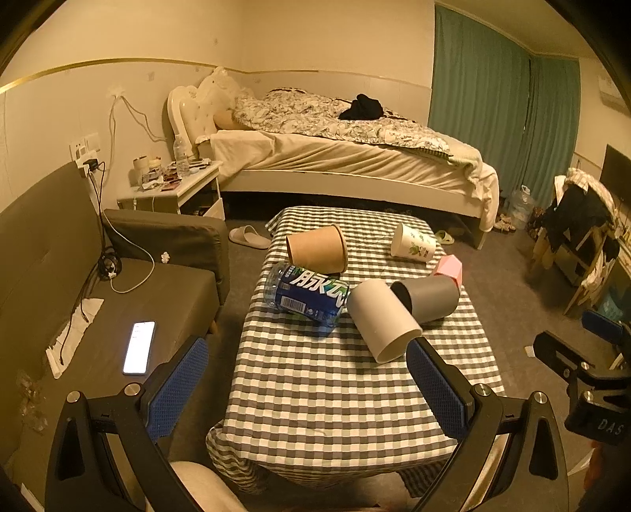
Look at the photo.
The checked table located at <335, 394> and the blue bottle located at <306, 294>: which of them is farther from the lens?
the blue bottle
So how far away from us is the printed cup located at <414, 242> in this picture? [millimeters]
437 millimeters
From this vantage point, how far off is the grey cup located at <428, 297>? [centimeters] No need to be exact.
31 centimeters
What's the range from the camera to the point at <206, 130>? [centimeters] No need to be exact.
133 centimeters
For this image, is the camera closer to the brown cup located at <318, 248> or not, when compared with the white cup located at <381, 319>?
no
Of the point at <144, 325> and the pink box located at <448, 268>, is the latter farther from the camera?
no
